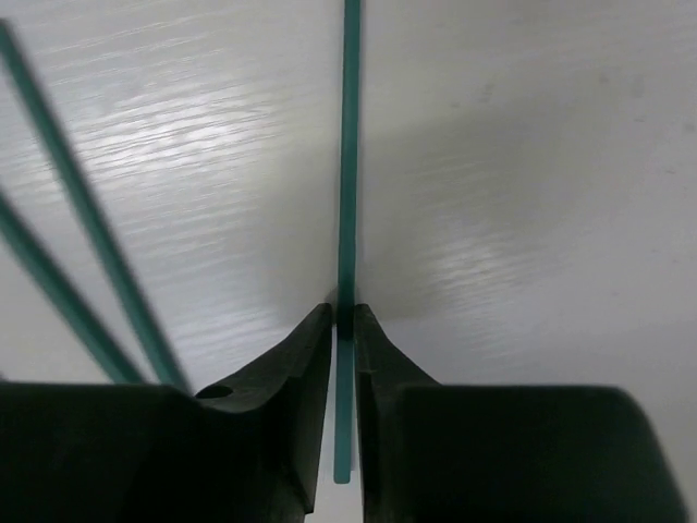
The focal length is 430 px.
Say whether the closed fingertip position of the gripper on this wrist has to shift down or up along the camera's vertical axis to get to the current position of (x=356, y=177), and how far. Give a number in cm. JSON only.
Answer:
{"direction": "up", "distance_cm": 4.4}

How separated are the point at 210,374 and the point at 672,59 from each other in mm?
181

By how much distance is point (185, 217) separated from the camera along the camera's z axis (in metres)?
0.134

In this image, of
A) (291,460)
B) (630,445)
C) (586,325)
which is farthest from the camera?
(586,325)

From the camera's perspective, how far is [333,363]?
6.13 inches

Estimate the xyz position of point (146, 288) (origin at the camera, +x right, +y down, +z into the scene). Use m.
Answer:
(-0.071, 0.010, 0.142)

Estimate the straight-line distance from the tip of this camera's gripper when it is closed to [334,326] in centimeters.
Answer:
0.6

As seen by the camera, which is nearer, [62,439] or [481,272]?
[62,439]

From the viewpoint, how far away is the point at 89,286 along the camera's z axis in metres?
0.141

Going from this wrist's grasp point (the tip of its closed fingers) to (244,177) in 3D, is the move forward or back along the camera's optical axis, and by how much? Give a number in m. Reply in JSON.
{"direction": "back", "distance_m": 0.018}

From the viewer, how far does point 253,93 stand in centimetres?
12.2

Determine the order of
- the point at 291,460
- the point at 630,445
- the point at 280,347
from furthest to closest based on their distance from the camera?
the point at 280,347
the point at 291,460
the point at 630,445

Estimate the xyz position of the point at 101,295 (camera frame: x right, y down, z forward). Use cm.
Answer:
(-8.6, 1.3, 14.2)

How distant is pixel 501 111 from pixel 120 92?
0.111 metres

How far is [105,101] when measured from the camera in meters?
0.121

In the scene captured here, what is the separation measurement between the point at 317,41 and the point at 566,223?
97 millimetres

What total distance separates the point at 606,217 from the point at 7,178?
0.189 m

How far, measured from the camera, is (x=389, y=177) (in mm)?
133

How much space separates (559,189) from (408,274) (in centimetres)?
5.6

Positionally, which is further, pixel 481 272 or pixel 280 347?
pixel 481 272

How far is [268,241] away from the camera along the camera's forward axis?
138mm

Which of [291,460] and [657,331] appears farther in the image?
[657,331]

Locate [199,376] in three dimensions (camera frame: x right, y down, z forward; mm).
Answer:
(-58, 43, 156)

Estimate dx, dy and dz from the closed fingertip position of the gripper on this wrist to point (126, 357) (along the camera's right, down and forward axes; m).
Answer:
(-0.077, 0.016, 0.002)

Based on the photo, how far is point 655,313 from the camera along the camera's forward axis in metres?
0.156

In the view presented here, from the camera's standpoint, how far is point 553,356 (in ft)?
0.527

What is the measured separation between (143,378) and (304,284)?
2.77 inches
